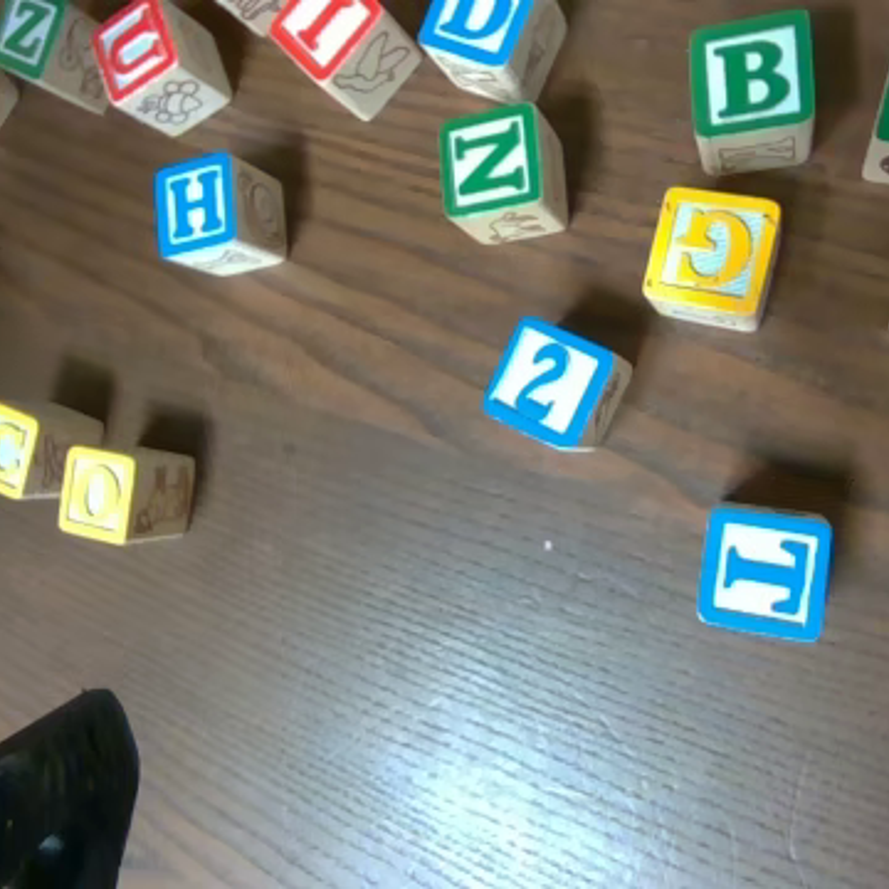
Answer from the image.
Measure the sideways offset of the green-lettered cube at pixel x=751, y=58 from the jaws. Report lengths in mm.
61 millimetres to the right

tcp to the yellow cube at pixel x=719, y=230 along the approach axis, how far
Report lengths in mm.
138 millimetres

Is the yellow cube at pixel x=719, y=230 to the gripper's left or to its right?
right

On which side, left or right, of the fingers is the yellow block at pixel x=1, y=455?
left

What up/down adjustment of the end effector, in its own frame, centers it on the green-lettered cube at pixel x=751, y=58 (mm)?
76 millimetres up

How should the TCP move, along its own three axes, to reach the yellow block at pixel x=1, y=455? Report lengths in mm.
182 millimetres to the left, then 51 millimetres down, then 181 millimetres forward

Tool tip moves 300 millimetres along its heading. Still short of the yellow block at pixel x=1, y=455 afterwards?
no

